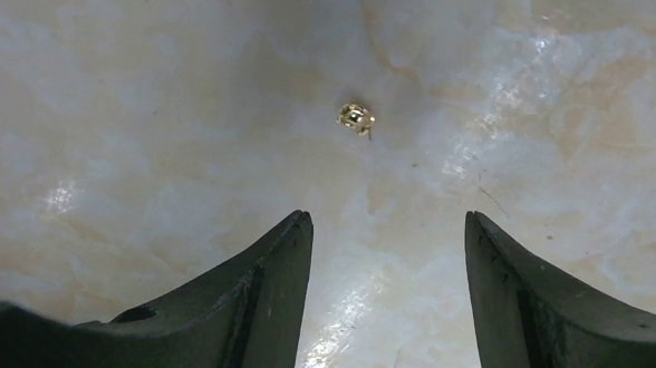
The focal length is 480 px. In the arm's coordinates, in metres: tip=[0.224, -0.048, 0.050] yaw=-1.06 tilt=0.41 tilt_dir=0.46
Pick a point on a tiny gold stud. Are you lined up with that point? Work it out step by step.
Tiny gold stud: pixel (356, 117)
Going straight down, the gripper lands at: (380, 149)
Error right in the picture ≈ -0.010 m
Error up in the picture ≈ 0.013 m
Picture right, in the arm's axes = (cos(yaw), sin(yaw)) = (cos(-1.06), sin(-1.06)) = (0.489, -0.872)
Picture up, in the arm's axes = (-sin(yaw), cos(yaw)) = (0.872, 0.489)
Move = error right * picture right + error up * picture up = -0.010 * (0.489, -0.872) + 0.013 * (0.872, 0.489) = (0.006, 0.015) m
Goal = tip + move = (0.224, -0.048) + (0.006, 0.015) = (0.230, -0.033) m
Distance to move = sqrt(0.006^2 + 0.015^2) = 0.016 m
Lined up (within 0.02 m)? 0.016 < 0.02, so yes
